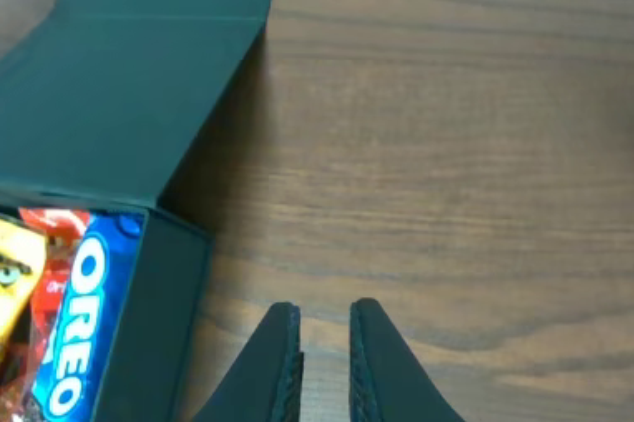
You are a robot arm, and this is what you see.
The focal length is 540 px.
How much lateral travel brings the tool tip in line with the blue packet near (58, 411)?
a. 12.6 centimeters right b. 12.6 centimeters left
b
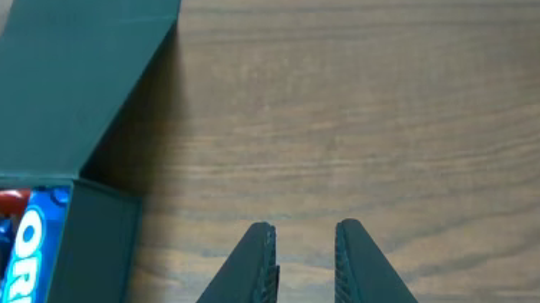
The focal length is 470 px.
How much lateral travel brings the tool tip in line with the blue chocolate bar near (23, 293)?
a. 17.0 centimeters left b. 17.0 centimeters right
a
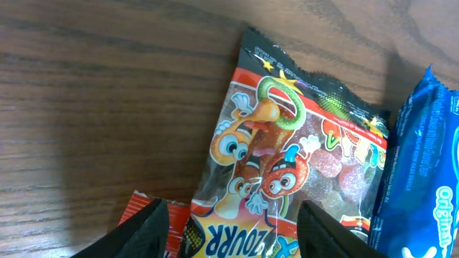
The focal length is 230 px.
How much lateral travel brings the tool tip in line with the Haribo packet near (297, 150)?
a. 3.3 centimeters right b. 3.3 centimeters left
a
